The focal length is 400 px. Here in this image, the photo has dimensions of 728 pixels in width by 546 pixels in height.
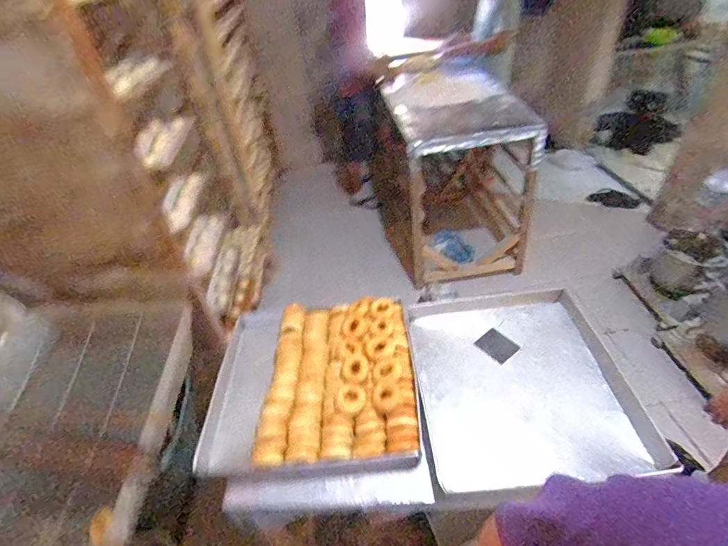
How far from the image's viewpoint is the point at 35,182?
3.536 feet

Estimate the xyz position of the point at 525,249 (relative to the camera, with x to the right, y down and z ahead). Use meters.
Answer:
(0.968, -0.139, 2.367)

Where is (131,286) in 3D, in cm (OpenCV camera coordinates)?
(-74.1, 4.3, 126.1)

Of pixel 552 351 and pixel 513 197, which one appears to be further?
pixel 513 197

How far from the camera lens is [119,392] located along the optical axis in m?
1.059

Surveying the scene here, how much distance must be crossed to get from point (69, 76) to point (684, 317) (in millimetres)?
2449

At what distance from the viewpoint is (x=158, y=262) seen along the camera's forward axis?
1.256 meters

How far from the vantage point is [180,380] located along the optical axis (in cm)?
111.4

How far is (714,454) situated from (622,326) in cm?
67.7

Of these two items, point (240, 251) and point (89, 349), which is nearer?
point (89, 349)

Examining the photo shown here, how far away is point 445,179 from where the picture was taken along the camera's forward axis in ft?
8.249

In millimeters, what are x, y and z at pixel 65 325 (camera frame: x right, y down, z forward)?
(-883, 155, 1169)

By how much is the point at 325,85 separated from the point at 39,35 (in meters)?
1.891

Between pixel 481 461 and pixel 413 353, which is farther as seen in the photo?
pixel 413 353

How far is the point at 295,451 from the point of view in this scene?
2.870 feet

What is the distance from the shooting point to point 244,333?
1.236 meters

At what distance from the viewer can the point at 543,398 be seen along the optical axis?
0.972m

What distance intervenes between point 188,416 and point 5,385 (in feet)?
1.529

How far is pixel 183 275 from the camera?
130.1cm

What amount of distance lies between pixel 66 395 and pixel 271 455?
627mm

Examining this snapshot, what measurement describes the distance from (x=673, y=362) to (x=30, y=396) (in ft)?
8.125

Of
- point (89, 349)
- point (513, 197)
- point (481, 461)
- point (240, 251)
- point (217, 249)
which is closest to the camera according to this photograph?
point (481, 461)

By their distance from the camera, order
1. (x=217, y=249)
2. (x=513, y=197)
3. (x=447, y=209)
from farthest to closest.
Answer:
(x=447, y=209) → (x=513, y=197) → (x=217, y=249)
